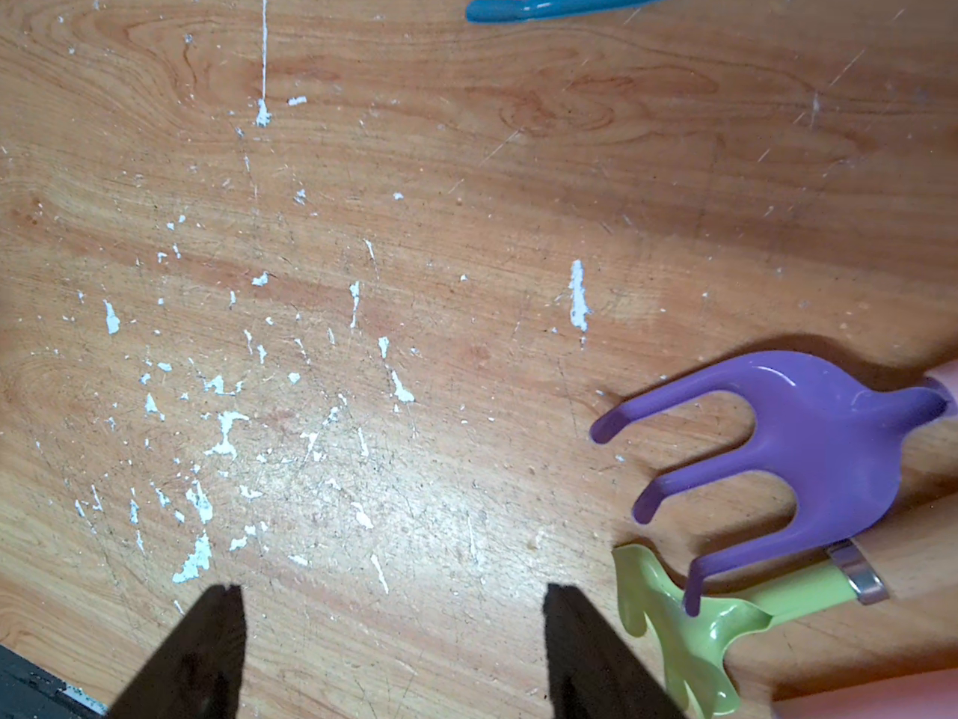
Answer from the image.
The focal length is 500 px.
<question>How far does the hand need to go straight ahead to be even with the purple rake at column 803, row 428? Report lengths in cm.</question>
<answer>9.2 centimetres.</answer>
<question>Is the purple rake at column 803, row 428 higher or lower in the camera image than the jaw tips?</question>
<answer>Higher.</answer>
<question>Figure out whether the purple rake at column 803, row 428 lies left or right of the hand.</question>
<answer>Right.</answer>
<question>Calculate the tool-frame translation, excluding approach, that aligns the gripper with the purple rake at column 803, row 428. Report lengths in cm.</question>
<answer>14.8 centimetres to the right and 2.6 centimetres down.</answer>
